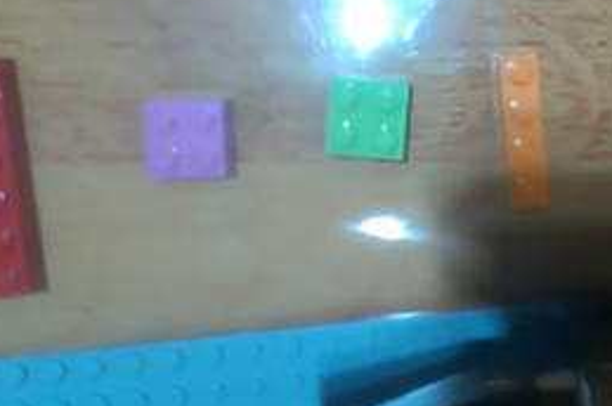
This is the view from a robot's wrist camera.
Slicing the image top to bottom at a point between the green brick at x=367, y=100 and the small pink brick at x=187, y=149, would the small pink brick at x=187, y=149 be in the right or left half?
Left.
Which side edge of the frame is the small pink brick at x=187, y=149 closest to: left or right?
Left.
